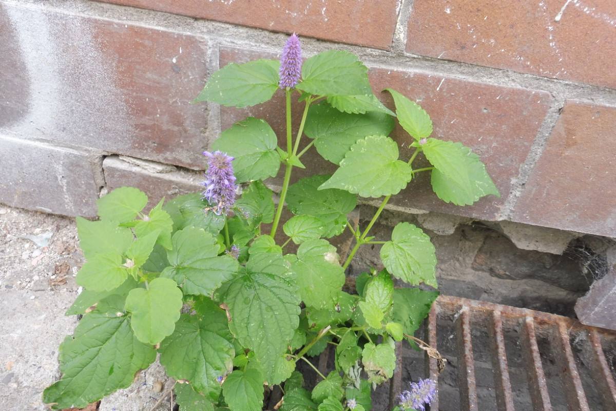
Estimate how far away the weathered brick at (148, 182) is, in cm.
64.5
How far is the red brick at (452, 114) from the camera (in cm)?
56.5
